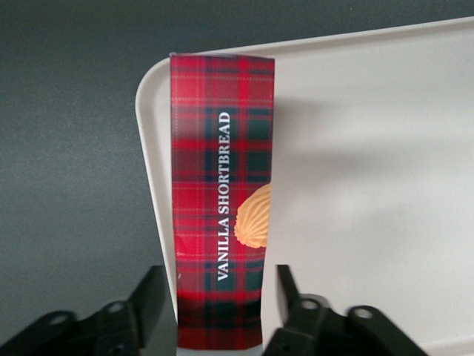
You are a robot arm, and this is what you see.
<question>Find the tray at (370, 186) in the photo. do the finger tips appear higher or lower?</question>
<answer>The finger tips are lower in the photo.</answer>
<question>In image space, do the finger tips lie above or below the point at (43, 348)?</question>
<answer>In the image, the finger tips are above the point at (43, 348).</answer>
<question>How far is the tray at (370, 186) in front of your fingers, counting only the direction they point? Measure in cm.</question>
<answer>The gripper's remaining advance to be level with the tray at (370, 186) is 7.0 centimetres.</answer>
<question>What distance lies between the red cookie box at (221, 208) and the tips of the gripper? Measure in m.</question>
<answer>From the fingertips, the distance to the red cookie box at (221, 208) comes to 0.062 metres.</answer>
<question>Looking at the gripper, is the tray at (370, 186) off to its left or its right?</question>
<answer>Horizontally, the tray at (370, 186) is offset from the gripper to the right.</answer>
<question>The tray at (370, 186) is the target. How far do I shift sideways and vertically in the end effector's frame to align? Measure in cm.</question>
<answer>In the gripper's own frame, pointing the fingers straight at the tray at (370, 186) calls for a shift of 11.7 centimetres to the right and 3.7 centimetres up.</answer>
